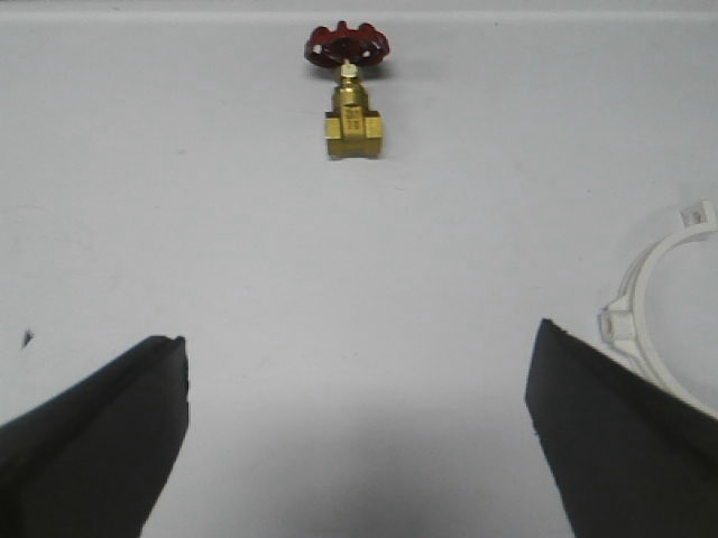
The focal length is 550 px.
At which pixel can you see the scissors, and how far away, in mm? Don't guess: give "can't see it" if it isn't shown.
can't see it
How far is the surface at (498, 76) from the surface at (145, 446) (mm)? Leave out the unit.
344
